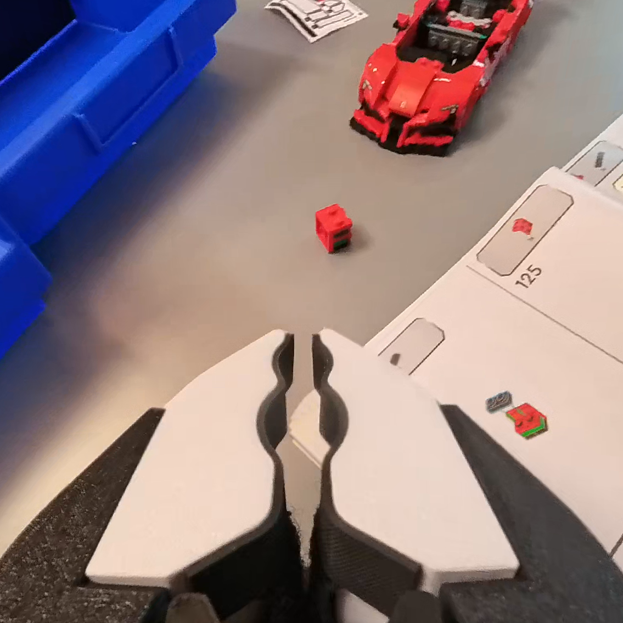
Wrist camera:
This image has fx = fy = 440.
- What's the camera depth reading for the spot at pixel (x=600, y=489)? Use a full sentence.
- Measured from the camera, the spot at pixel (x=600, y=489) is 166 millimetres away.
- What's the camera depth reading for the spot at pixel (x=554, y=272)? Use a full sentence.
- Measured from the camera, the spot at pixel (x=554, y=272) is 215 millimetres away.
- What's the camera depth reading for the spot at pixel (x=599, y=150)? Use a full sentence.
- Measured from the camera, the spot at pixel (x=599, y=150) is 270 millimetres away.
